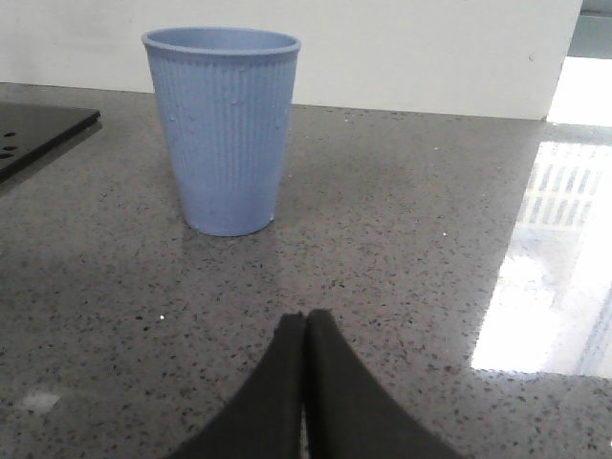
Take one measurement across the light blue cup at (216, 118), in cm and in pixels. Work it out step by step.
Real size ≈ 12.3 cm
Endpoints: (209, 233), (222, 28)
Size in pixels = √((222 - 209)² + (233 - 28)²) = 205 px
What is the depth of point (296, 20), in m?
0.505
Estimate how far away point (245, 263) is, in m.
0.255
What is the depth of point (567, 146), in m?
0.451
